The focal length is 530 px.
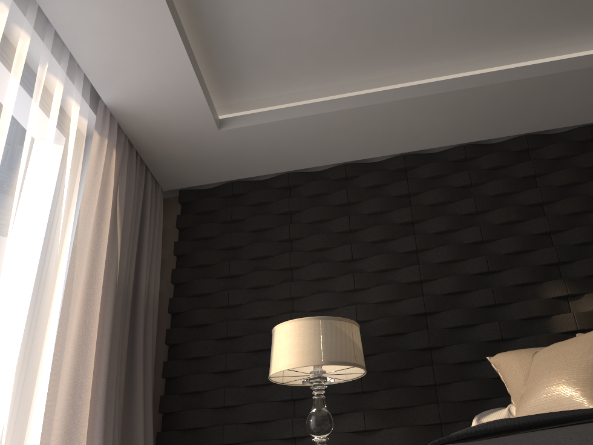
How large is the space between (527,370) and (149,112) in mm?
2396

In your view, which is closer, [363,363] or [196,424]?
[363,363]

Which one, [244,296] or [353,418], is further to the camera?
[244,296]

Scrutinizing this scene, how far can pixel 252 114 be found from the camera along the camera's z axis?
3271 millimetres

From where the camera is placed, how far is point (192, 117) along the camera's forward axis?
3164 mm

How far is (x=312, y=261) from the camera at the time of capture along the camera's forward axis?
3.37 meters

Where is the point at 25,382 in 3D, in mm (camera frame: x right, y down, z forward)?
(-1078, 641, 2277)

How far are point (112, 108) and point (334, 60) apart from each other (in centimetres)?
126

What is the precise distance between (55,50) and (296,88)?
4.13 ft

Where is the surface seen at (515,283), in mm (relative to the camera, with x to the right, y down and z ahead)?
(1251, 347, 2928)

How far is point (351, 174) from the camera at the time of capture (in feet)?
11.6

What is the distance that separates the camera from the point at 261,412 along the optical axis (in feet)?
9.90

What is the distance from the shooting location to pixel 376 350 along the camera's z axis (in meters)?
3.00

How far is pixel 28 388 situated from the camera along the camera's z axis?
228 centimetres

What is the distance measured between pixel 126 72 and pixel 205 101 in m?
0.42

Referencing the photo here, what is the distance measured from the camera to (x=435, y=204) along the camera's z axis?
3.30m

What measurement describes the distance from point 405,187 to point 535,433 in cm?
258

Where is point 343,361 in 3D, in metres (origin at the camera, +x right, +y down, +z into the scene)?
(0.21, 0.62, 2.37)

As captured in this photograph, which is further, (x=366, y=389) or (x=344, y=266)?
(x=344, y=266)

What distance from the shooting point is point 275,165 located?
3.62m

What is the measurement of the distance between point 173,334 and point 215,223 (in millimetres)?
768

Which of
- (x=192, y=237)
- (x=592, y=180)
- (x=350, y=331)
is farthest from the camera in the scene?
(x=192, y=237)

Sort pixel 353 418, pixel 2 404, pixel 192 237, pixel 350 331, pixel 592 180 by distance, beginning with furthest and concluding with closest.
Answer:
pixel 192 237, pixel 592 180, pixel 353 418, pixel 350 331, pixel 2 404
